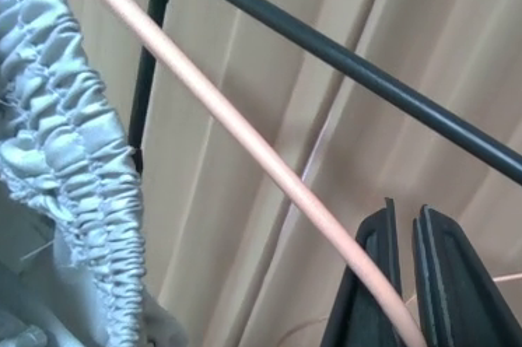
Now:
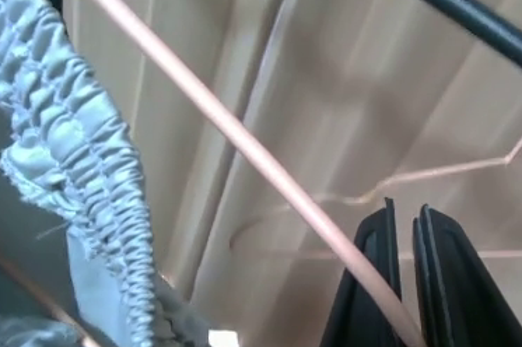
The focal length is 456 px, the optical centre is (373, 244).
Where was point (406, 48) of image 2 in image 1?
[433, 168]
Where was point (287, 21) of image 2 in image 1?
[327, 145]
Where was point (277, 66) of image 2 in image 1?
[317, 182]
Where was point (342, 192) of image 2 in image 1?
hidden
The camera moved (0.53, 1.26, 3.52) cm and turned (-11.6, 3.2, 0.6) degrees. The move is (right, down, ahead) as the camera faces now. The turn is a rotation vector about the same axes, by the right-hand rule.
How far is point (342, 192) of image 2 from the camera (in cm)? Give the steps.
In image 1: hidden, so can't triangulate
Depth ≈ 72.4 cm
